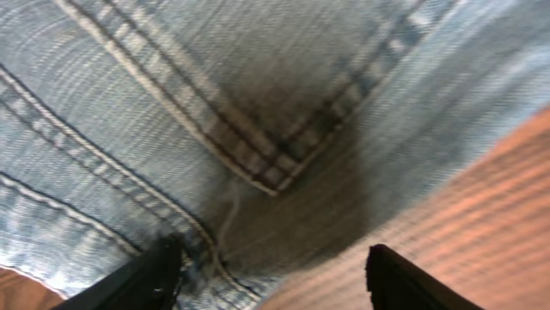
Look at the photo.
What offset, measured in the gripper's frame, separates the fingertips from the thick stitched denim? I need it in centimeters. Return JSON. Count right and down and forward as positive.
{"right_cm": -4.9, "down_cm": -3.3, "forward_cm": 1.9}
